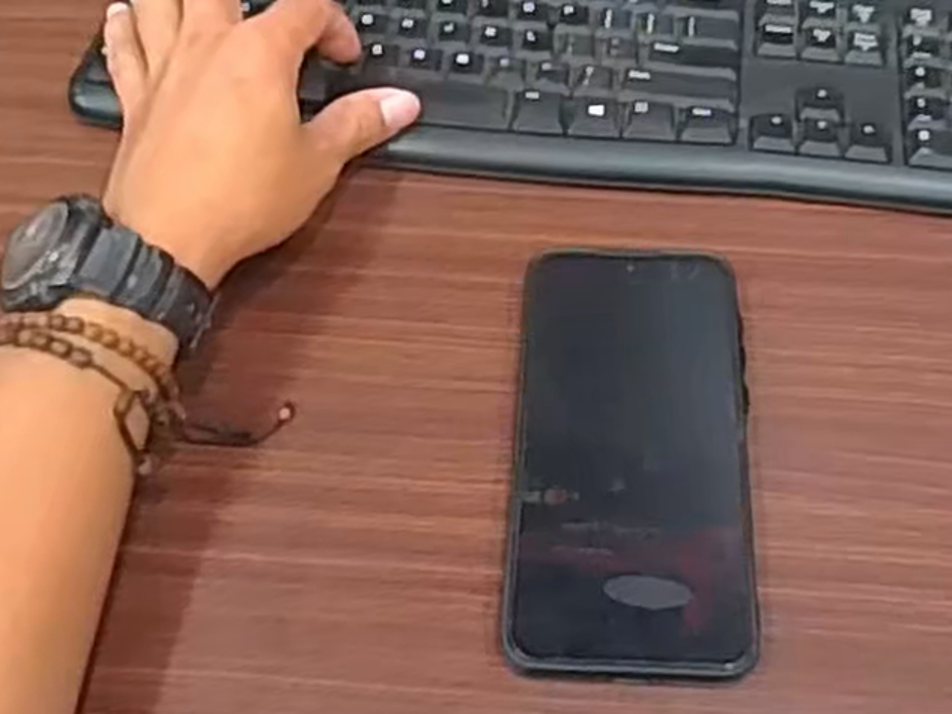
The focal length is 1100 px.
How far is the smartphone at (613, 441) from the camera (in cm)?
38.2
